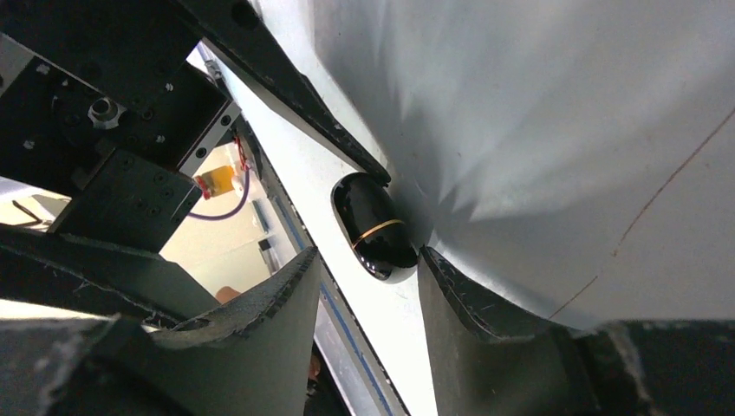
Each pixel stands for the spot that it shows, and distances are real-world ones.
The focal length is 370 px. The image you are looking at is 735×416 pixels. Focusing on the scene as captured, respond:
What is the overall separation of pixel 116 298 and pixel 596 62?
155 millimetres

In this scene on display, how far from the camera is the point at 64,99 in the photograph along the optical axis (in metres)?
0.135

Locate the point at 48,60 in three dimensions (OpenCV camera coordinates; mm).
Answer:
(-99, -46, 113)

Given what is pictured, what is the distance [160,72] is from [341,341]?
38.4cm

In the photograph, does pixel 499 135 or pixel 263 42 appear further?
pixel 263 42

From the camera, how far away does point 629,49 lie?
63mm

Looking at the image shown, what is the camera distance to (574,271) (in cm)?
9.3

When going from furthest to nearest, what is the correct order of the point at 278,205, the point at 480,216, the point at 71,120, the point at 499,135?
the point at 278,205 > the point at 71,120 > the point at 480,216 > the point at 499,135

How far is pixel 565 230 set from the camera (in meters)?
0.091

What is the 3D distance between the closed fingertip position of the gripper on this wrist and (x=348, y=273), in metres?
0.170

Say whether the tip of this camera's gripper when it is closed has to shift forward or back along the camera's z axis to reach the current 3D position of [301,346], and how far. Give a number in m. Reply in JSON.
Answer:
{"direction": "back", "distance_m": 0.044}

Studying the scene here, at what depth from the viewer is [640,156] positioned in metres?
0.068

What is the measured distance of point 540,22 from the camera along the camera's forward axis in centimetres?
7.5

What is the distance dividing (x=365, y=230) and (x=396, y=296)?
0.105 m

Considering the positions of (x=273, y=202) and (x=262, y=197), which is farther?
(x=262, y=197)

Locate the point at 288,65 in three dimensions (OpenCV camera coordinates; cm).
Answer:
(-3.0, -5.2, 13.5)

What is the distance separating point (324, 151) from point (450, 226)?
12.3cm

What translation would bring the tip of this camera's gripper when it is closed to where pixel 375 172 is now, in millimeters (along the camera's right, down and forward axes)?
(3, -32, 2)

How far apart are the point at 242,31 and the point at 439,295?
4.30 inches

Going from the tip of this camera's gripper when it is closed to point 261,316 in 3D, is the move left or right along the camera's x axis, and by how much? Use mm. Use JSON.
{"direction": "left", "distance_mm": 22}

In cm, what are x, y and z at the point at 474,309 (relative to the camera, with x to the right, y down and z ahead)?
(2.3, 2.2, 8.3)

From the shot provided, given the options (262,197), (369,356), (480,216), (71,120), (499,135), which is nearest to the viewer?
(499,135)

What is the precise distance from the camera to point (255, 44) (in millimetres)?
130

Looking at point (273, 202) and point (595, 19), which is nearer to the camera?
point (595, 19)

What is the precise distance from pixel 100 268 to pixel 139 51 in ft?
0.256

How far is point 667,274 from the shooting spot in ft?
0.237

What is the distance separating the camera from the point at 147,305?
132mm
